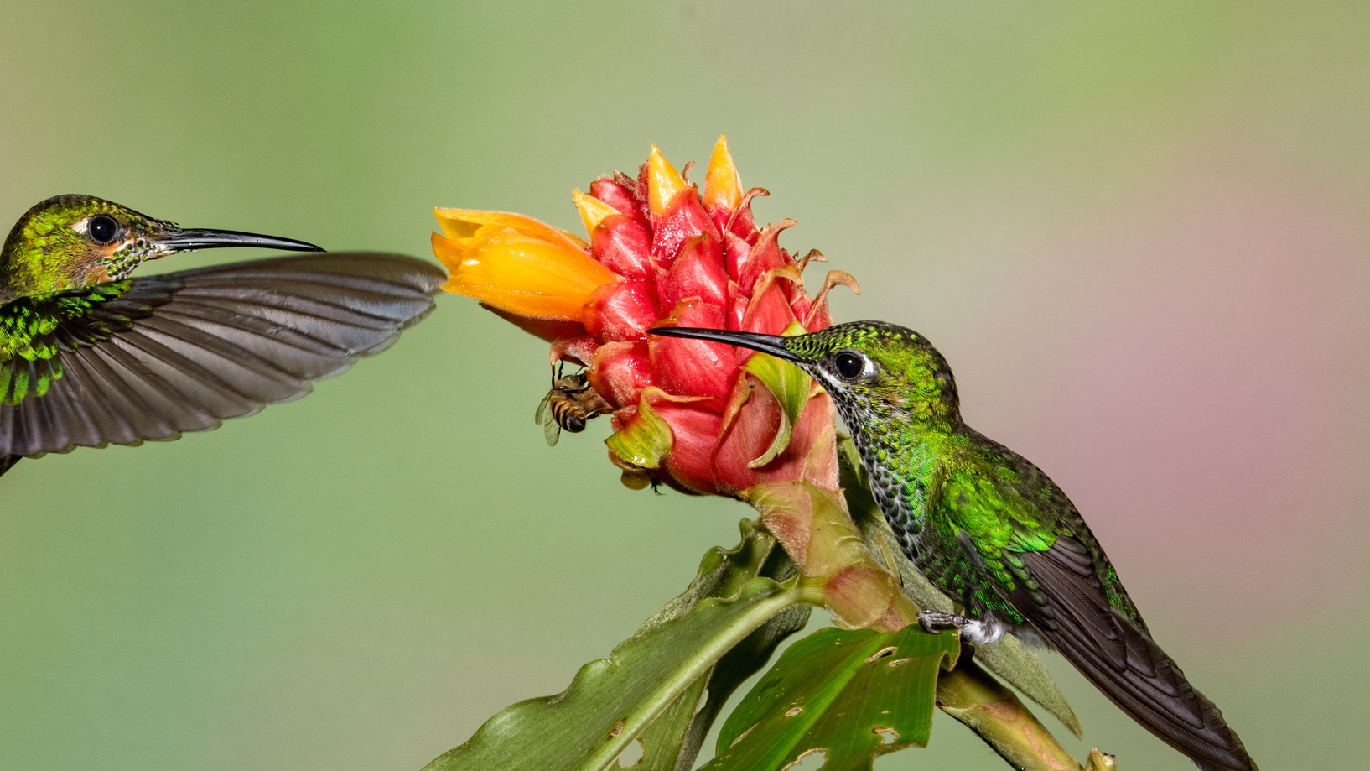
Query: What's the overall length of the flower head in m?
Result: about 0.08 metres
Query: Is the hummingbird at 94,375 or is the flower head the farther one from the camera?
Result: the hummingbird
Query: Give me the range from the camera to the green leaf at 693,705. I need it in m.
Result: about 0.26 metres
